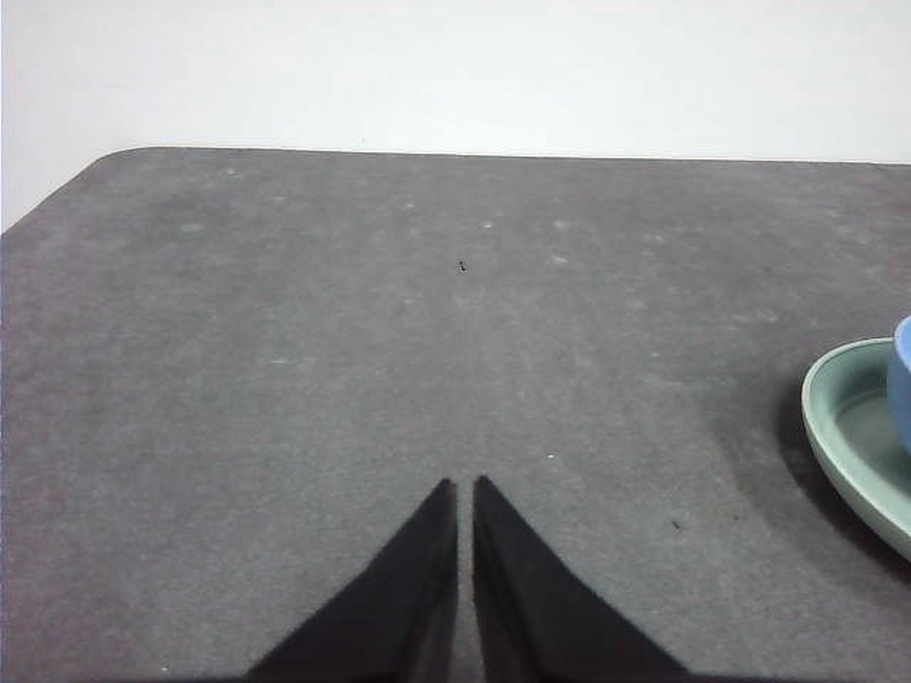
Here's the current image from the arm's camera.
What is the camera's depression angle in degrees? 33
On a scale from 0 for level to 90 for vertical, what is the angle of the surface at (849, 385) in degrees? 68
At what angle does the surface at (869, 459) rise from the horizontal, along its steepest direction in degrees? 2
